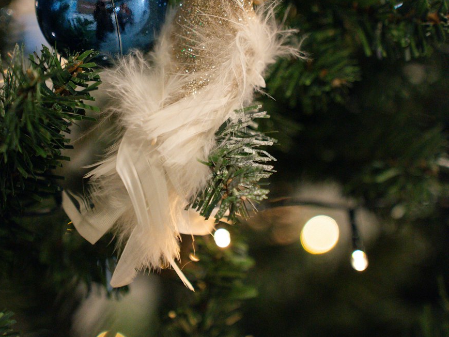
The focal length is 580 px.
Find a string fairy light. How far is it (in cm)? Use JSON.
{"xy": [357, 245], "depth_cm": 32.4}
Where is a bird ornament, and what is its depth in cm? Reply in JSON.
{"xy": [175, 118], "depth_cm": 24.8}
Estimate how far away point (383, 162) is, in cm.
35.5
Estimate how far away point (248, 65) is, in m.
0.26
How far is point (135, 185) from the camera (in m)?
0.25
